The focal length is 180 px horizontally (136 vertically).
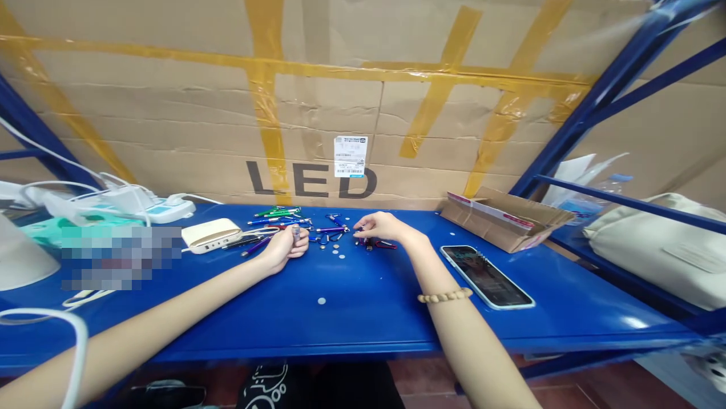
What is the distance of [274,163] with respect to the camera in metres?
0.430

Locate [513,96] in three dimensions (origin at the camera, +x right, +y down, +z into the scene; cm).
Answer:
(30.2, -28.8, 39.1)

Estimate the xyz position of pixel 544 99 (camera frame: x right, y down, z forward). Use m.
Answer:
(0.371, -0.286, 0.403)

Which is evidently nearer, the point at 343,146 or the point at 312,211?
the point at 343,146

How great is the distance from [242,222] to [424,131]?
504 mm

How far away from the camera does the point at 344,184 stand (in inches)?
19.08

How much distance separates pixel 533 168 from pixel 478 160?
159mm

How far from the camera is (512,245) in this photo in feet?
1.311

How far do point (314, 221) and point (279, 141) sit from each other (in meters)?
0.258

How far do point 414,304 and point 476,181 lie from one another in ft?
1.479

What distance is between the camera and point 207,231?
1.057ft

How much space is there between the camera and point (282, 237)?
284 millimetres

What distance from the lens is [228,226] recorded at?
346 millimetres

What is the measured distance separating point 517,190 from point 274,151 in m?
0.680

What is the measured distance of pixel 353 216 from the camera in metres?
0.487

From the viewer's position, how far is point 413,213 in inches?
21.94

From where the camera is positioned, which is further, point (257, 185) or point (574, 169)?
point (574, 169)

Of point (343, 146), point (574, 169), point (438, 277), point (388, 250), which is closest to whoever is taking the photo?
point (438, 277)

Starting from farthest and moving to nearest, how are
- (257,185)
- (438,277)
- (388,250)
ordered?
1. (257,185)
2. (388,250)
3. (438,277)

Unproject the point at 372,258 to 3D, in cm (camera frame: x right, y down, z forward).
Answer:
(1.7, 13.7, 34.6)

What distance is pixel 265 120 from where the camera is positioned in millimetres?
359

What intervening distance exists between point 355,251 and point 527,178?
1.779ft

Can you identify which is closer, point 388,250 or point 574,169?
point 388,250
